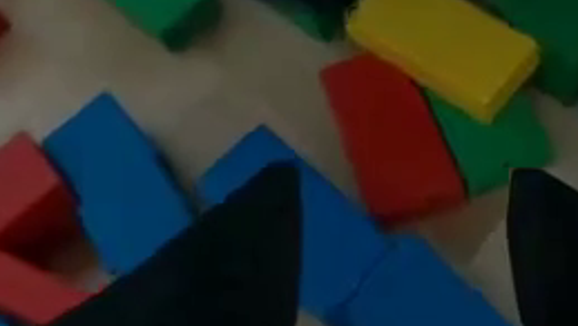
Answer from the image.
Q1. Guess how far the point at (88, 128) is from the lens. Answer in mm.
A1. 263 mm.

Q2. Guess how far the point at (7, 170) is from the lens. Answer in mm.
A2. 253 mm.

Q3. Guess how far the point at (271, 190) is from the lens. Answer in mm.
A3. 96 mm.

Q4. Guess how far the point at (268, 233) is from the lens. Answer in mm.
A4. 84 mm.

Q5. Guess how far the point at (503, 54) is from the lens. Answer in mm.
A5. 227 mm.

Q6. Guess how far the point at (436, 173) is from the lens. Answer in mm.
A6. 230 mm.

